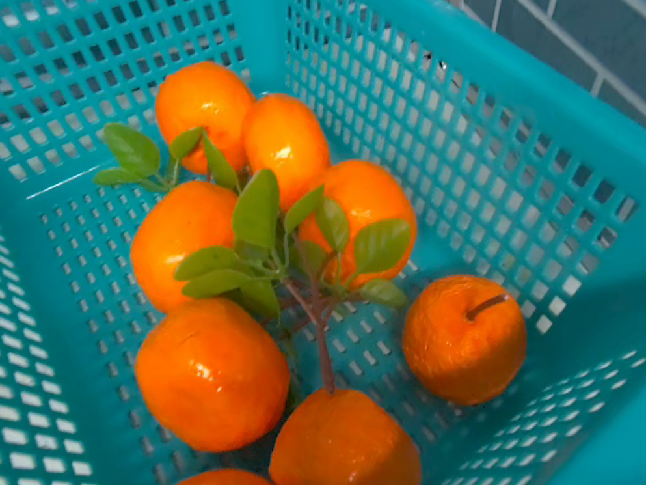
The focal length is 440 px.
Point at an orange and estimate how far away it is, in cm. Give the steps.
Location: (209, 365)
Edges: (159, 323), (267, 431)
Apparent size = sqrt((267 - 159)**2 + (431 - 323)**2) = 153 px
True size ~ 5.9 cm
Distance from the camera = focal length * true size / apparent size = 440 * 5.9 / 153 = 17.0 cm
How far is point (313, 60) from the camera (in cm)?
29.6
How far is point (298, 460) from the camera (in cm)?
16.1
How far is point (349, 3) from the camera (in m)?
0.24
